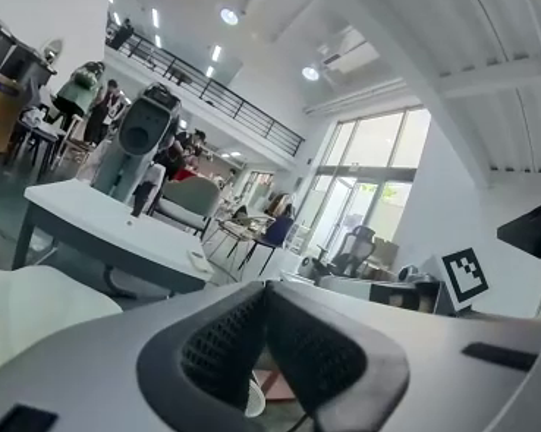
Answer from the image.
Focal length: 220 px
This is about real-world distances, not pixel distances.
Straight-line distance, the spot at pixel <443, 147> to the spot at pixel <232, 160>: 5.9 m.
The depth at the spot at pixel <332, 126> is 7.4 m.
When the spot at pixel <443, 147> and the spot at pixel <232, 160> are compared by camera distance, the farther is the spot at pixel <232, 160>.
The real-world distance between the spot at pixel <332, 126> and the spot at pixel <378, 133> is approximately 2.0 m.
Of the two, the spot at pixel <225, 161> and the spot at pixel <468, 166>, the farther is the spot at pixel <225, 161>.
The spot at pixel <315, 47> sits 4.8 m from the camera.
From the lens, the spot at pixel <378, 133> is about 5.9 m away.
